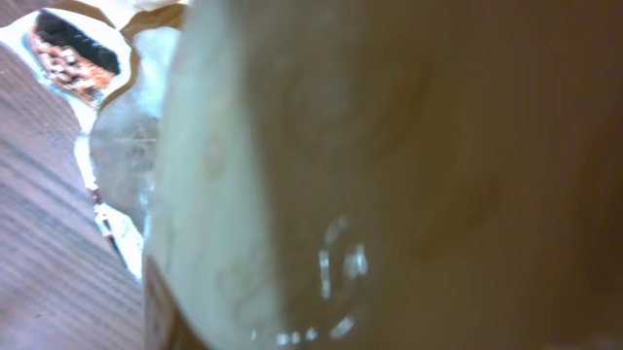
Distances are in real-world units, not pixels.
Can you estimate how far the spot at pixel (31, 81) is from the spot at pixel (47, 163)?
=> 4.0 centimetres
Tell me the distance between the camera and the spot at pixel (43, 322).
=> 18.8 centimetres
Work out whether the spot at pixel (47, 163) or the spot at pixel (87, 304) is the more distant one.
=> The spot at pixel (87, 304)
